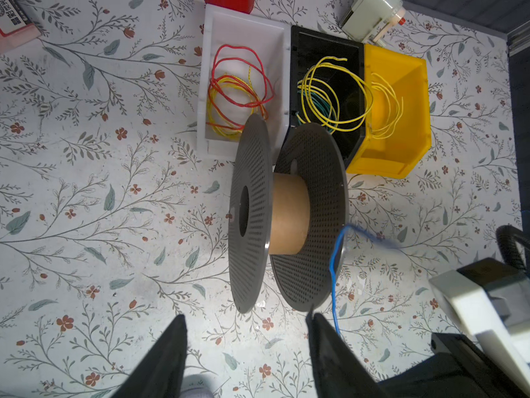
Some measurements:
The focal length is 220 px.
(1) To get farther from the black perforated plastic spool near (301,271), which way should the gripper slide sideways in the camera's view, left or right?
Solution: Left
(2) Suppose I mirror this picture across its vertical axis. Would the yellow bin near (372,159) then appear on the left or right?
Solution: Left
